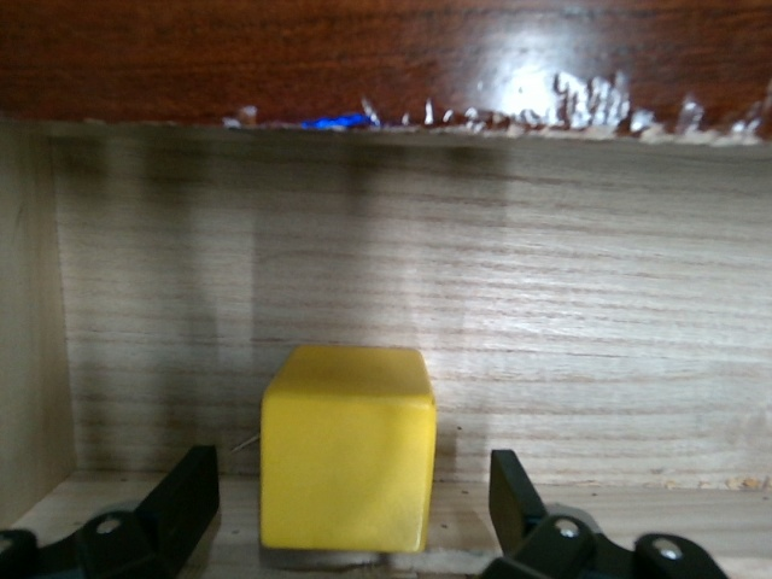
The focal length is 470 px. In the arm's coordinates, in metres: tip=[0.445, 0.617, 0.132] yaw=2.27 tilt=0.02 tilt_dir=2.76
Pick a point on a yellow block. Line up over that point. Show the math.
Yellow block: at (348, 450)
Where the gripper would land: (358, 461)
Gap right in the picture ≈ -0.002 m
Gap up in the picture ≈ 0.018 m
Picture right, in the arm's axes = (cos(yaw), sin(yaw)) = (cos(2.27), sin(2.27)) = (-0.644, 0.765)
Picture up, in the arm's axes = (-sin(yaw), cos(yaw)) = (-0.765, -0.644)
Move = gap right × picture right + gap up × picture up = -0.002 × (-0.644, 0.765) + 0.018 × (-0.765, -0.644) = (-0.012, -0.013) m
New position = tip + move = (0.445, 0.617) + (-0.012, -0.013) = (0.433, 0.604) m
Distance to move = √((-0.012)² + (-0.013)²) = 0.018 m
Lined up already (within 0.02 m)? 0.018 < 0.02, so yes
